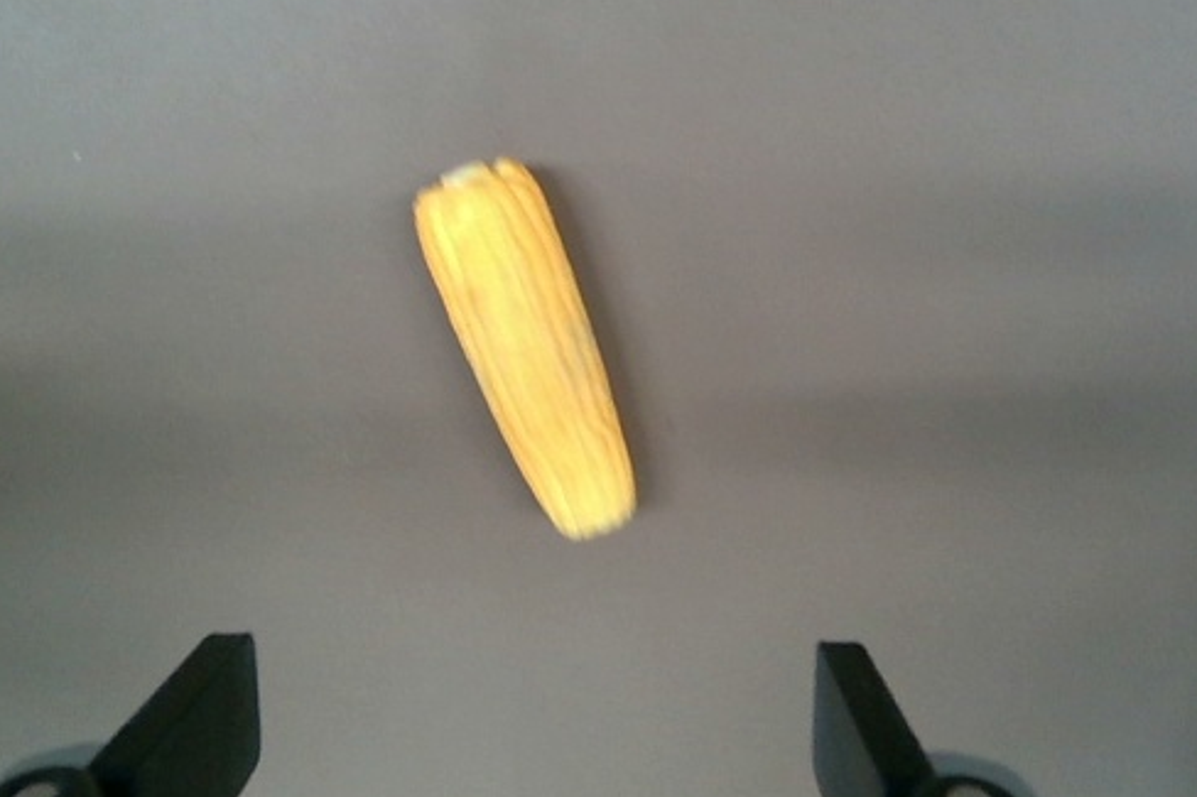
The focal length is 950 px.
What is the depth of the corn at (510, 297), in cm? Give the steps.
Actual size ≈ 15.7 cm
Opposite edges: (463, 166), (596, 533)
Size in pixels = √((596 - 463)² + (533 - 166)²) = 390 px
Distance from the camera = focal length × actual size / size in pixels = 950 × 15.7 / 390 = 38.2 cm
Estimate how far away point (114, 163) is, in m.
0.40
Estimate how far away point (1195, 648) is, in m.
0.41
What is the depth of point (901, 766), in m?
0.11
